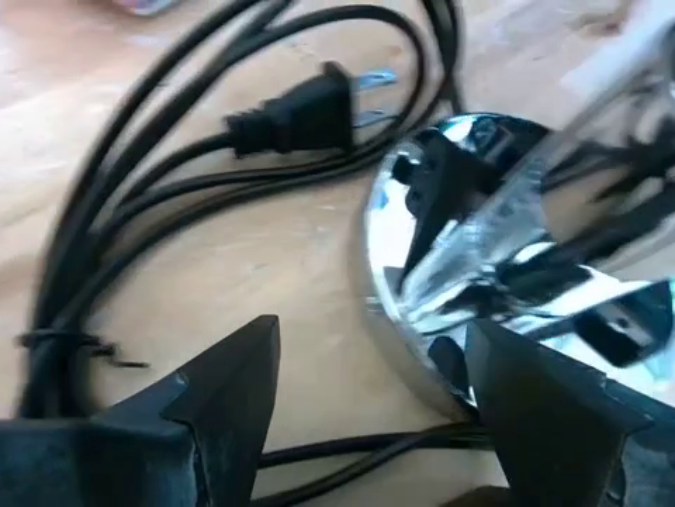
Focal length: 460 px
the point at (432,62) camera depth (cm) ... 17.8
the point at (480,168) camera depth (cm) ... 14.2
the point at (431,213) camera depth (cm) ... 13.6
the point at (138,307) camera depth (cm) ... 11.7
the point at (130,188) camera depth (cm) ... 12.8
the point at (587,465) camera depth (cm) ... 6.3
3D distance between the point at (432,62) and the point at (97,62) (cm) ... 12.0
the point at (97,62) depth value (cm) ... 14.2
